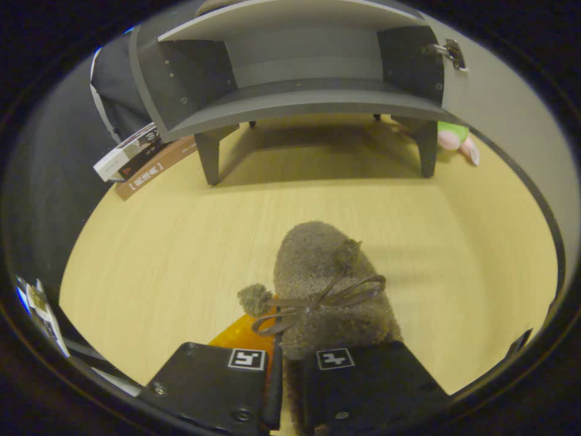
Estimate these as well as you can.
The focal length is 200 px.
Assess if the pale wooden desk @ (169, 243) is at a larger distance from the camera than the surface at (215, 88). No.
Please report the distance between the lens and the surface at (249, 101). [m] Depth: 0.244 meters.
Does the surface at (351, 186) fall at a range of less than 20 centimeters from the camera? No.
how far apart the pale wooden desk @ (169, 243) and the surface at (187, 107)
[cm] About 25.3 centimeters, straight-line.
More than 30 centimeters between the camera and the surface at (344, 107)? No.
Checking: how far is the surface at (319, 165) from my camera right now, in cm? Approximately 31.8 centimeters.
